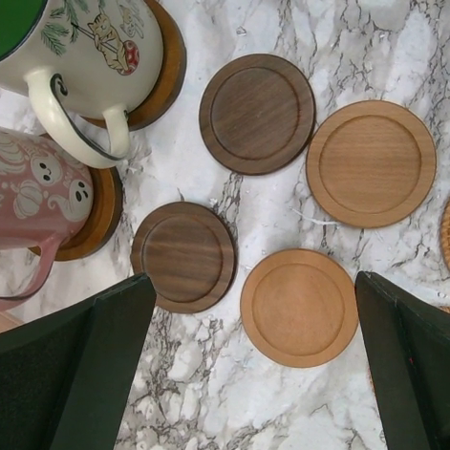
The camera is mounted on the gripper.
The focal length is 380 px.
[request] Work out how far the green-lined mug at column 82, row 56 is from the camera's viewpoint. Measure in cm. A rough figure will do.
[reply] It's roughly 22 centimetres from the lens.
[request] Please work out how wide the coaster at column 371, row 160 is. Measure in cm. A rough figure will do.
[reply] About 9 centimetres across.
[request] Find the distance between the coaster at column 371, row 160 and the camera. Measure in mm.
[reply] 264 millimetres.
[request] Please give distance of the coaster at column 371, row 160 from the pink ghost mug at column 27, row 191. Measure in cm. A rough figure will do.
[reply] Roughly 23 centimetres in a straight line.
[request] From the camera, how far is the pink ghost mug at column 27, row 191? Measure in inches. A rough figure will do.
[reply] About 9 inches.
